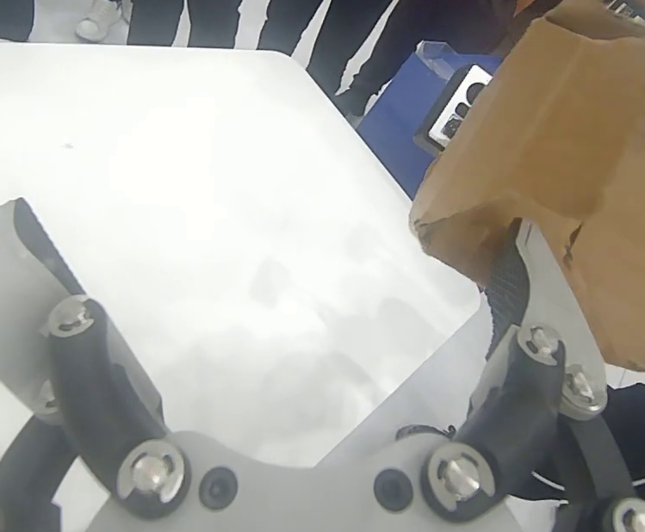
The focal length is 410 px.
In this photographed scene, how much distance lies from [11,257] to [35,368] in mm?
21

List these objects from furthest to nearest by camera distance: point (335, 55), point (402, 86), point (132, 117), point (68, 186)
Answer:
point (335, 55) → point (402, 86) → point (132, 117) → point (68, 186)

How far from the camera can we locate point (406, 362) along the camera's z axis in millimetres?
525

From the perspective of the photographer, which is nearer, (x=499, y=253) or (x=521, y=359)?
(x=521, y=359)

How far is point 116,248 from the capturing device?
40.7 centimetres

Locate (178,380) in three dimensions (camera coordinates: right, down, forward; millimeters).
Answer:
(-128, 101, 378)

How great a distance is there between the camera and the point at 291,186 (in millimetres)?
582

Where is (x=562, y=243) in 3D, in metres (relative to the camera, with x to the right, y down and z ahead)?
(0.074, -0.007, 0.127)

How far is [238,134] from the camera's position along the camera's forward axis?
0.581 metres

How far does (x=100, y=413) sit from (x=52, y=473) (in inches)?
0.80

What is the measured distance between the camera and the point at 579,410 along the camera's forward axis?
8.3 cm

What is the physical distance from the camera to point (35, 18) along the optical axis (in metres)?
1.331

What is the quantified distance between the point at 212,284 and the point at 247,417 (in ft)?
0.449

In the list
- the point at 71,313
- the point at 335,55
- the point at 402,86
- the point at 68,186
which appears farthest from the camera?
the point at 335,55

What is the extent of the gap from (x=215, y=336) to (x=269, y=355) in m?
0.059

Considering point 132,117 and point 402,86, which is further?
point 402,86

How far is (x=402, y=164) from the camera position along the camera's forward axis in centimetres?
75.2

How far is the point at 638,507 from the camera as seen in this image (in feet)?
0.227

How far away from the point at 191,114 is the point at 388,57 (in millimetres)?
1180

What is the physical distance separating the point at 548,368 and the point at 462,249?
56mm

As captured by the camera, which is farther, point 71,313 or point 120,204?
point 120,204

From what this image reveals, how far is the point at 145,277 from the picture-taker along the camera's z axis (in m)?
0.409

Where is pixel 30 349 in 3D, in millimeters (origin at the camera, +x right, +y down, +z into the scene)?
(-54, 16, 76)
